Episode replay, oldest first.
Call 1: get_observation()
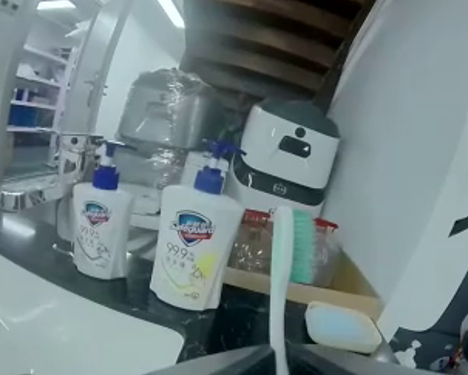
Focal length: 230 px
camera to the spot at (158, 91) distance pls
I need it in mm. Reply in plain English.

1333 millimeters, roughly.

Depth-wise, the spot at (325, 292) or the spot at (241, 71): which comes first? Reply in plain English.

It looks like the spot at (325, 292) is nearer.

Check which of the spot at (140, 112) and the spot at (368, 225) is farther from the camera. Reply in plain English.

I'd go with the spot at (140, 112).

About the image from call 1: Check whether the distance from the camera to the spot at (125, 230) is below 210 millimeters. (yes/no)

No.

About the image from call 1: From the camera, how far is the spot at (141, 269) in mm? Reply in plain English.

About 328 millimeters.

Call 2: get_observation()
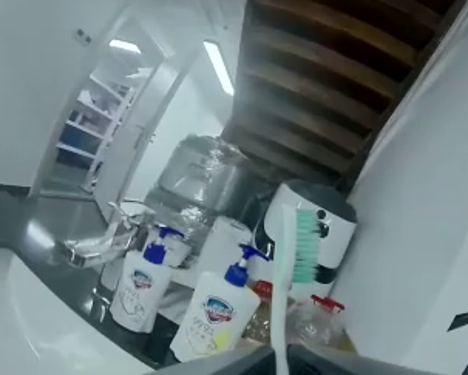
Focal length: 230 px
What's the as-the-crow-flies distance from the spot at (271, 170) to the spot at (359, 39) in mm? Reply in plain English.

1457 millimeters or so.

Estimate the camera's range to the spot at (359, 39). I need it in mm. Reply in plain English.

Approximately 1343 millimeters.

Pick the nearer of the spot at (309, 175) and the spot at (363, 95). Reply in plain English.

The spot at (363, 95) sits closer.

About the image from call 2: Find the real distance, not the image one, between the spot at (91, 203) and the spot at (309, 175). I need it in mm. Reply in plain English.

They're about 2750 millimeters apart.

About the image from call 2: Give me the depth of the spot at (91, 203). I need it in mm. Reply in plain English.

The spot at (91, 203) sits about 2985 millimeters away.

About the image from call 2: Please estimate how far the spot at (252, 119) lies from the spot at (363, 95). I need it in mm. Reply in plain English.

Best guess: 1093 millimeters.

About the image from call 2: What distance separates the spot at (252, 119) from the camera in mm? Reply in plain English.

Depth: 2370 millimeters.

